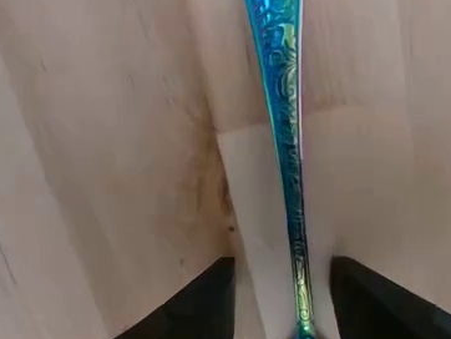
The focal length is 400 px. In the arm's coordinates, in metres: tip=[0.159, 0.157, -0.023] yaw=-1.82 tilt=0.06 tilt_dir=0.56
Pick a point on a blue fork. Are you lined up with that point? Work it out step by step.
Blue fork: at (293, 190)
Going straight down, the gripper lands at: (291, 270)
Gap right in the picture ≈ -0.001 m
Gap up in the picture ≈ 0.025 m
Picture right, in the arm's axes = (cos(yaw), sin(yaw)) = (cos(-1.82), sin(-1.82)) = (-0.247, -0.969)
Picture up, in the arm's axes = (-sin(yaw), cos(yaw)) = (0.969, -0.247)
Move = gap right * picture right + gap up * picture up = -0.001 * (-0.247, -0.969) + 0.025 * (0.969, -0.247) = (0.024, -0.005) m
Target = tip + move = (0.159, 0.157) + (0.024, -0.005) = (0.183, 0.152) m
Distance to move = sqrt(0.024^2 + (-0.005)^2) = 0.025 m
Lined up (within 0.02 m)? 0.025 >= 0.02, so no
